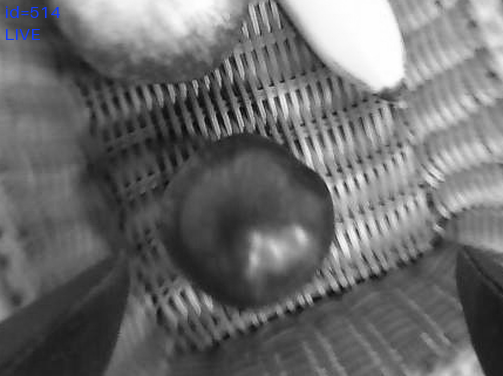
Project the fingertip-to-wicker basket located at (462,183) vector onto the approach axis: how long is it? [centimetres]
10.1 cm
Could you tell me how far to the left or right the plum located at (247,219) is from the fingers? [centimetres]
left: 1.6 cm
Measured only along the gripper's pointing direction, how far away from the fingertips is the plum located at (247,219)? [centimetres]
4.6 cm
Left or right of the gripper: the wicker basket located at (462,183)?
right
